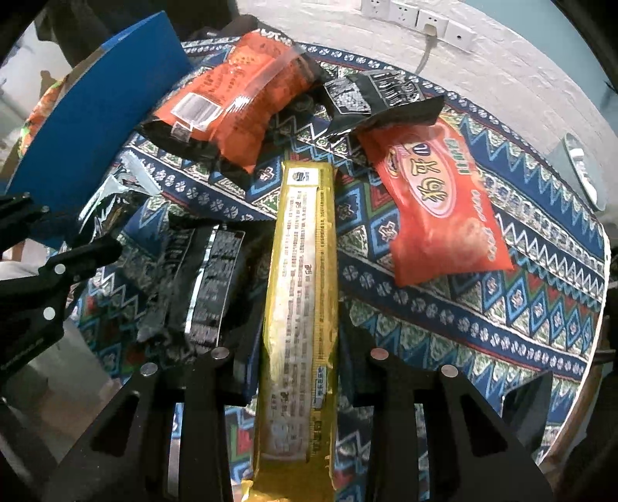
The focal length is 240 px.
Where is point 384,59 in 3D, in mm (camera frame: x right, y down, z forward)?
(284, -631, 564)

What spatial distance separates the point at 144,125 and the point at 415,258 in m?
0.212

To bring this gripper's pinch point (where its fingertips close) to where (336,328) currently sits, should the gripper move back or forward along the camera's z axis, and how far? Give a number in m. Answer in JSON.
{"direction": "back", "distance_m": 0.034}

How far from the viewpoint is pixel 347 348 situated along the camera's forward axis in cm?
8.2

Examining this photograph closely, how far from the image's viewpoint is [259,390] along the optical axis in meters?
0.083

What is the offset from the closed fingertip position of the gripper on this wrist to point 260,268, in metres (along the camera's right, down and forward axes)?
(-0.026, -0.024, 0.023)

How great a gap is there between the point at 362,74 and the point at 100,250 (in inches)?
8.46

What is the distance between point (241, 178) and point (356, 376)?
16.5 centimetres

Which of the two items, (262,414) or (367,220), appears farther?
(367,220)

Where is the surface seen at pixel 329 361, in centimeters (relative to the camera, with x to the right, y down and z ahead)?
(1.2, 4.5, 8.8)

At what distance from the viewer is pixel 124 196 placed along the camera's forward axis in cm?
10.5

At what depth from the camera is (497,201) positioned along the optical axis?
0.158 meters

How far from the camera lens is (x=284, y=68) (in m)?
0.139

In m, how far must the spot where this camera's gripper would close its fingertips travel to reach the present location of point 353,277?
0.054

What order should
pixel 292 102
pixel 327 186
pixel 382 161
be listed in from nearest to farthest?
pixel 327 186 < pixel 382 161 < pixel 292 102

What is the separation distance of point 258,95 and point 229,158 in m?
0.050

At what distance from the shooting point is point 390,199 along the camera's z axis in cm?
17.5

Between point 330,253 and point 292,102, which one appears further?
point 292,102

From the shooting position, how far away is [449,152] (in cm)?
14.0

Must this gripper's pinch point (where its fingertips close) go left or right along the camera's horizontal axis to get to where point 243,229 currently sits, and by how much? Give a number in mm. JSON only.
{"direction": "left", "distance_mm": 38}

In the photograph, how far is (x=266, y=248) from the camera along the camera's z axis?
0.513 ft

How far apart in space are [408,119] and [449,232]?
7.9 centimetres

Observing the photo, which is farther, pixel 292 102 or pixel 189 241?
pixel 292 102

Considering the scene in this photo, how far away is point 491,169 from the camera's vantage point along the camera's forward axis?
0.523ft

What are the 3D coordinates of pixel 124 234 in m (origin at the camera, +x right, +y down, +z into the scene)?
(-0.159, -0.014, 0.174)

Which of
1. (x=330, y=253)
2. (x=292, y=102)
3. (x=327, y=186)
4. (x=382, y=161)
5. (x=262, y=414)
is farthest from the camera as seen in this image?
(x=292, y=102)

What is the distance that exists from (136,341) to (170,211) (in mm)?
112
